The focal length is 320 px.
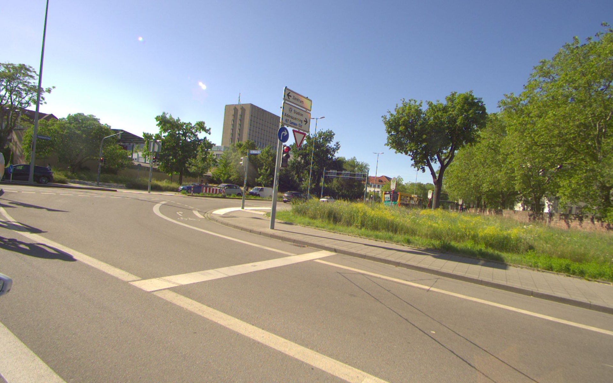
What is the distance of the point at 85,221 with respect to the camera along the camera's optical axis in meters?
9.48

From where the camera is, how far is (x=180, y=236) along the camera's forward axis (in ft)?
29.4

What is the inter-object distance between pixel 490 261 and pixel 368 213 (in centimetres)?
570

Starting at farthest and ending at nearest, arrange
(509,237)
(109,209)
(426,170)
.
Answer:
(426,170) → (109,209) → (509,237)

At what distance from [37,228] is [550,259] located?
1417 centimetres

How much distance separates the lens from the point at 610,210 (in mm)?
27091

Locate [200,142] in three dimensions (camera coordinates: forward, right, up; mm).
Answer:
(55199, -18873, 9636)

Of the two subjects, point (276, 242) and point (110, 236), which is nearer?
point (110, 236)

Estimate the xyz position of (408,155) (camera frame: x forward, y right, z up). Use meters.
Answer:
(25.94, 8.30, 3.53)

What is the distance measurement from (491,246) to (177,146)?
4971cm

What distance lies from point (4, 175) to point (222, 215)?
30.1 feet

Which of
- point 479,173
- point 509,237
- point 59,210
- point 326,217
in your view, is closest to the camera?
point 59,210

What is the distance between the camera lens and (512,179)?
40682 millimetres

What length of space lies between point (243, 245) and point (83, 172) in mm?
45510

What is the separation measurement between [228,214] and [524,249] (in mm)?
13008

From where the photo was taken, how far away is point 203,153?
2055 inches

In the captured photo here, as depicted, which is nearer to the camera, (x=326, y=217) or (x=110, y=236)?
(x=110, y=236)

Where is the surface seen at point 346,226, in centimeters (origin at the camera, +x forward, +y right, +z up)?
(1440, 178, -118)

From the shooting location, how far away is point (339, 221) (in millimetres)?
14931

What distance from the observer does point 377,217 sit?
45.7 ft

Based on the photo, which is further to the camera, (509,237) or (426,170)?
(426,170)

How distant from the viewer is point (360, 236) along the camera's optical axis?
1247cm

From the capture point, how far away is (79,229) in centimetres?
809
